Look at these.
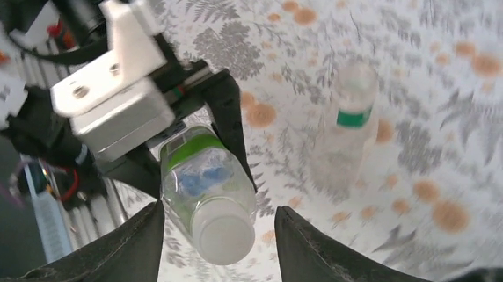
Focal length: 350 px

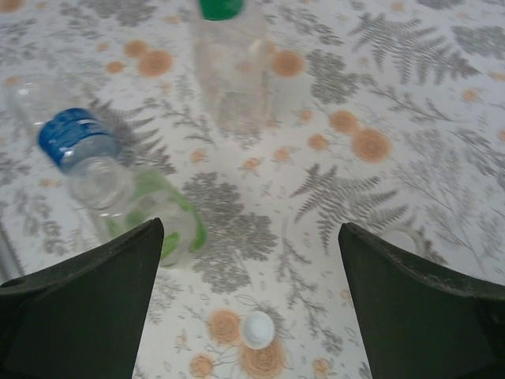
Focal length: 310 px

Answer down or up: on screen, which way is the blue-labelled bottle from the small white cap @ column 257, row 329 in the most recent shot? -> up
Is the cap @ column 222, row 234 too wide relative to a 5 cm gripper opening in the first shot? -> No
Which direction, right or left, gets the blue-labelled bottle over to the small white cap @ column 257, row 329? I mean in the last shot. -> right
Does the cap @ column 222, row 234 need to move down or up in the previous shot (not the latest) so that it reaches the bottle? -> up
